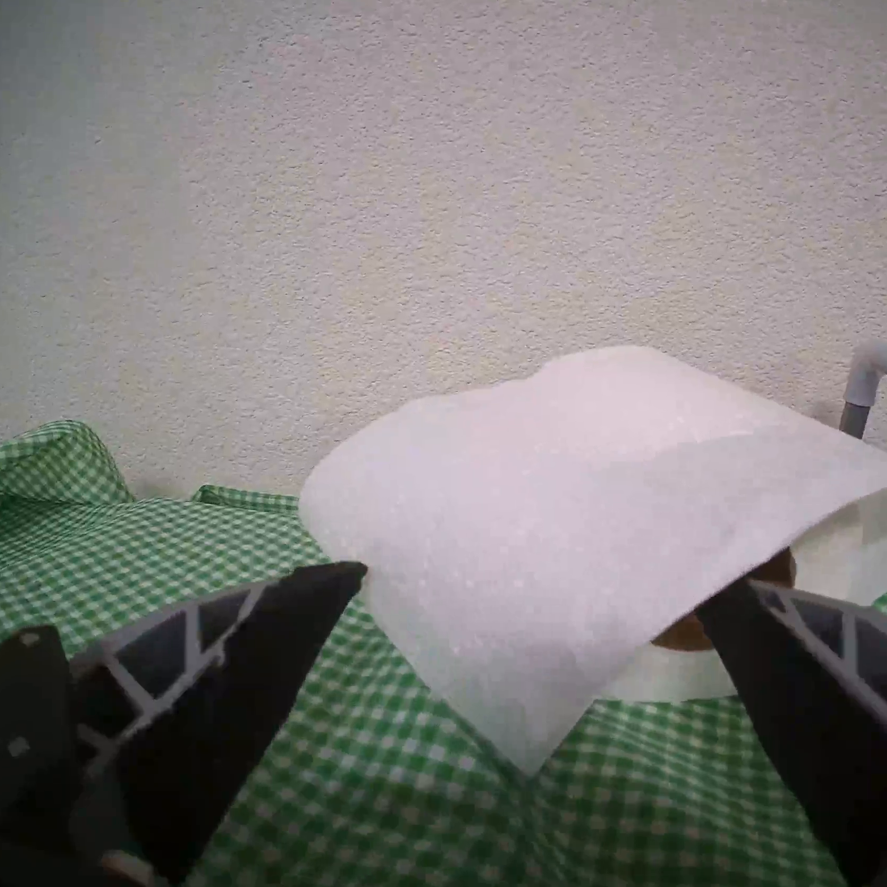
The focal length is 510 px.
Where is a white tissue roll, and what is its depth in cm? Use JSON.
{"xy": [537, 523], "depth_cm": 10.0}
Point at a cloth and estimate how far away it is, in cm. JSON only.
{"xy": [382, 839], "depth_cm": 8.6}
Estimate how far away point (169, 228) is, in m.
0.25
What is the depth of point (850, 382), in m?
0.25
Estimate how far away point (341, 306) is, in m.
0.27
